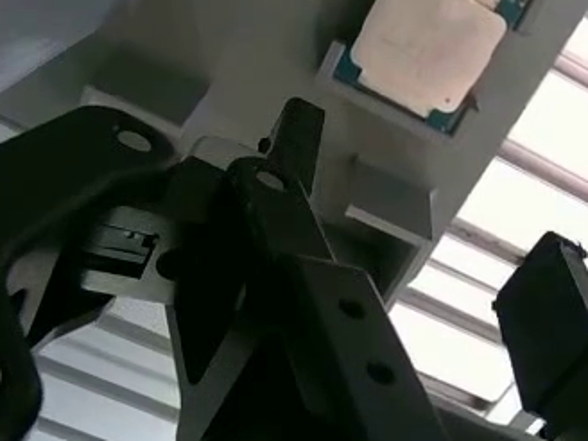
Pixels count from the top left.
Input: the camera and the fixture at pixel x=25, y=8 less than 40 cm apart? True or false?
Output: True.
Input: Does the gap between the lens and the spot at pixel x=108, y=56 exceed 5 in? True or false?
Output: True.
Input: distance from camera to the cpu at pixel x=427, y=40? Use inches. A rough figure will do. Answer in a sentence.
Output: The distance from the camera to the cpu at pixel x=427, y=40 is 9 in.
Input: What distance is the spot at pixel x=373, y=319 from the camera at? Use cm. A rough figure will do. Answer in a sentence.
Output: The spot at pixel x=373, y=319 appears at a camera distance of 9 cm.
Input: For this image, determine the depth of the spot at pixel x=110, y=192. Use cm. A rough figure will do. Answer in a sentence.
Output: The camera sees the spot at pixel x=110, y=192 at a depth of 10 cm.
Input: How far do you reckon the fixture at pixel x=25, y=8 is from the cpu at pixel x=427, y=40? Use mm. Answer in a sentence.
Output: In the real scene, the fixture at pixel x=25, y=8 and the cpu at pixel x=427, y=40 are separated by 126 mm, point to point.
